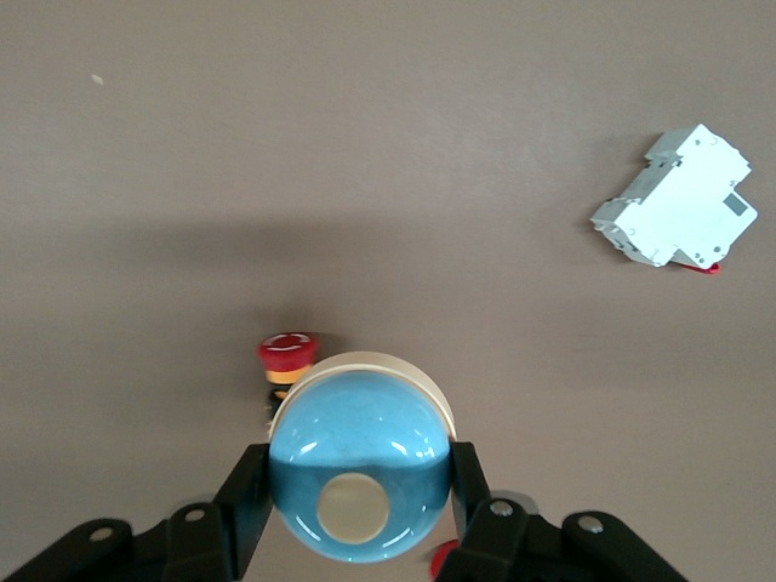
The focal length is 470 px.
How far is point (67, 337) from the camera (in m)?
0.325
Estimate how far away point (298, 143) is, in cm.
30.0
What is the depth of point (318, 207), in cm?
30.8
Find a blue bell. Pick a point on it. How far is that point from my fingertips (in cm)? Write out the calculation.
Where the fingertips would meet: pixel (359, 463), depth: about 16.4 cm
Blue bell: pixel (360, 468), depth: about 13.1 cm
Ahead = object depth - fingertip depth = 13.1 - 16.4 = -3.3 cm
Right of the fingertips: about 0.2 cm
Down from the fingertips: about -1.1 cm
Total distance = sqrt(ahead^2 + right^2 + down^2) = sqrt((-3.3)^2 + 0.2^2 + (-1.1)^2) = 3.5 cm
